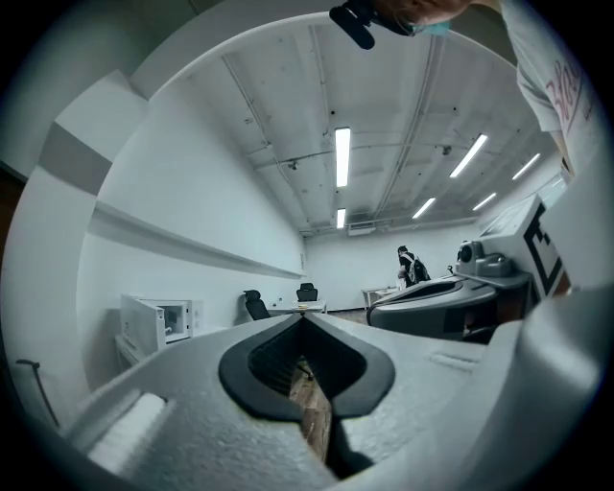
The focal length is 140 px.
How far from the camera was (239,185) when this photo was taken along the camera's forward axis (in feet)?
5.878

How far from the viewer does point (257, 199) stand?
2294 millimetres

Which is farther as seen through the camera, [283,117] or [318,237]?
[318,237]

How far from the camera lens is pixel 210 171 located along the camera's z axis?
4.141ft

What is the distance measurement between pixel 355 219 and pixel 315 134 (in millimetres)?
3522

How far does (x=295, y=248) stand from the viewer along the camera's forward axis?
4156 millimetres

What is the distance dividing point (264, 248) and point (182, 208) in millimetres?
1465

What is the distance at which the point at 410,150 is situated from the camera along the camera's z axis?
2.205 metres

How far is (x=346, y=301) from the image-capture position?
4679mm

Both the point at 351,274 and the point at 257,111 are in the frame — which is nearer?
the point at 257,111

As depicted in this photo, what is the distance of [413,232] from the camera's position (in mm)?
4844

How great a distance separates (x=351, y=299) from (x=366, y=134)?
4688mm

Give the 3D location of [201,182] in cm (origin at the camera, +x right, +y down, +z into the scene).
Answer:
(-96.6, -57.3, 115.0)

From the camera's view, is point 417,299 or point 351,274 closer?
point 417,299

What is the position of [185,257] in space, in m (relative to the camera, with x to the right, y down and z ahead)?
(-1.048, 0.130, 1.072)

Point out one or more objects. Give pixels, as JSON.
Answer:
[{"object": "microwave", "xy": [158, 324]}]

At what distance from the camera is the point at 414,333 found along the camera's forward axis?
3.17 inches

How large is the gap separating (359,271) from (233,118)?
5234 millimetres
